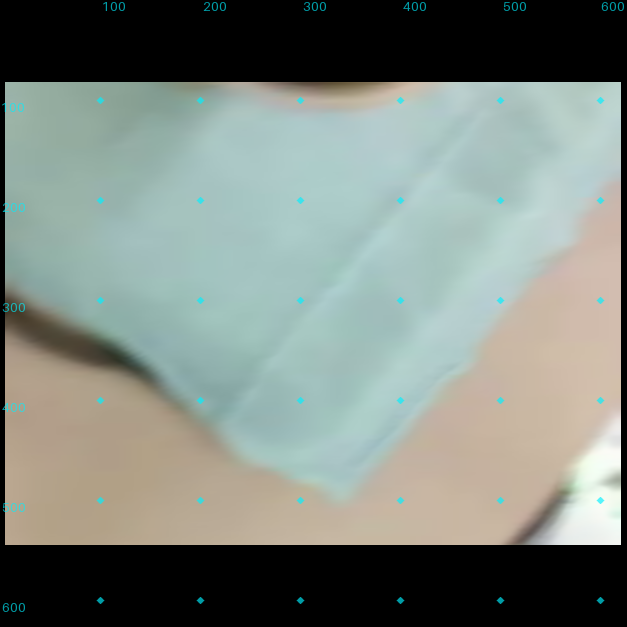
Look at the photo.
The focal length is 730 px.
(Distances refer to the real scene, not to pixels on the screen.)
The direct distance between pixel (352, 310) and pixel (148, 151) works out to 11.0 cm.
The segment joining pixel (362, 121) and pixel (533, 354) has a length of 15.4 cm.
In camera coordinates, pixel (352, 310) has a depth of 32.2 cm.
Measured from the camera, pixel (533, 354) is 37.8 cm away.
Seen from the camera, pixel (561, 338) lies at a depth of 38.1 cm.
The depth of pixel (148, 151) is 28.4 cm.
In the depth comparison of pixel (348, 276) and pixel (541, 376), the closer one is pixel (348, 276).
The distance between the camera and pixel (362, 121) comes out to 31.1 cm.
